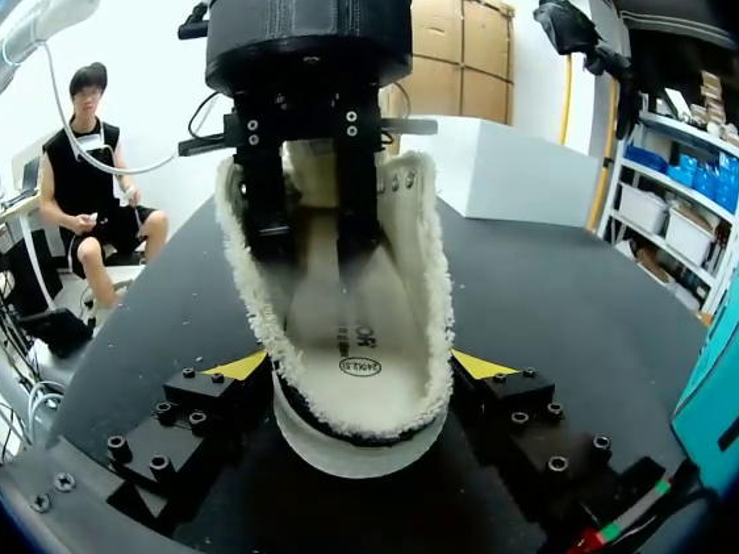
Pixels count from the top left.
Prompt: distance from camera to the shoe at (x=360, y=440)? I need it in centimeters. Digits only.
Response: 8.0

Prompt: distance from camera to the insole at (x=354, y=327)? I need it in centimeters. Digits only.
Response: 13.3

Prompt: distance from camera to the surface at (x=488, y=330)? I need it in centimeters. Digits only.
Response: 17.3

